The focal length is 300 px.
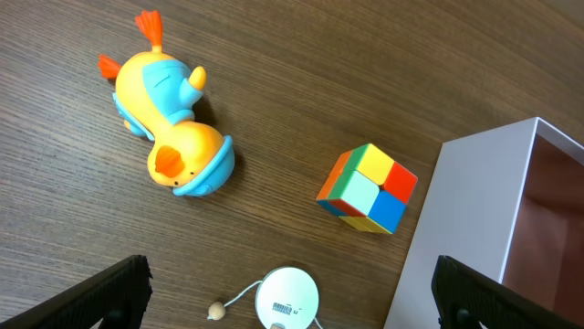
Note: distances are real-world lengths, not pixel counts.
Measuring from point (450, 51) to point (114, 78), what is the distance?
1.094 feet

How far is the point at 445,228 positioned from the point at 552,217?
0.19 m

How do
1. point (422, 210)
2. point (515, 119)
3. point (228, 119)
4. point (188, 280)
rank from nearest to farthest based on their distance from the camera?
point (188, 280) → point (228, 119) → point (422, 210) → point (515, 119)

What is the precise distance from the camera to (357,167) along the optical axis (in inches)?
8.51

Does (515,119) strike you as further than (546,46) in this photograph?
No

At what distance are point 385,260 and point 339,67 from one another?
184mm

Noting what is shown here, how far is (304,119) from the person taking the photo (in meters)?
0.27

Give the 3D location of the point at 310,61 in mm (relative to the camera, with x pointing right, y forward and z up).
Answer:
(17, 276, 96)

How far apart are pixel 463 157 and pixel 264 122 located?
7.22 inches

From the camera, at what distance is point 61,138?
0.21 m

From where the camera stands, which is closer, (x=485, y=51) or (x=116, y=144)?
(x=116, y=144)

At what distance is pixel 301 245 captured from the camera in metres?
0.25

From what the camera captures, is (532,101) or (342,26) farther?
(532,101)

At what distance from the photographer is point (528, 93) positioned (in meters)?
0.35

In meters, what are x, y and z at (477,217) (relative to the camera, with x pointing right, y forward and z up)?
(0.136, 0.216, -0.039)

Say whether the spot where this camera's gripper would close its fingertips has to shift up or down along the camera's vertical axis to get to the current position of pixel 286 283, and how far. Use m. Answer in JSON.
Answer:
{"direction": "down", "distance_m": 0.058}

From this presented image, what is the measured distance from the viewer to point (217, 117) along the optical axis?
9.56 inches

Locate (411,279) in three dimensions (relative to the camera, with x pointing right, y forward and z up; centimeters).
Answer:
(10.2, 25.2, -9.7)

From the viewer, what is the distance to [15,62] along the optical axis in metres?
0.21

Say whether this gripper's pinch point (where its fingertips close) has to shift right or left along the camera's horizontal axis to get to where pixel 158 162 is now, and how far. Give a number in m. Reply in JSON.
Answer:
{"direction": "left", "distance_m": 0.084}

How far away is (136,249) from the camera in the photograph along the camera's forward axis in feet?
0.69

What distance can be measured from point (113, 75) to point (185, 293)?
16.8 centimetres

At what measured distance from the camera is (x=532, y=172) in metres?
0.27

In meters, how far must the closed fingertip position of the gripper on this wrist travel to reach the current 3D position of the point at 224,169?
0.12

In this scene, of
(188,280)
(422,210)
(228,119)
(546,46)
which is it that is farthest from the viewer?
(546,46)

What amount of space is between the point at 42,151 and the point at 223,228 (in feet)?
0.45

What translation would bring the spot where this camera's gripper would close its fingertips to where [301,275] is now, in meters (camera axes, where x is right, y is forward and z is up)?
(0.008, 0.138, -0.053)
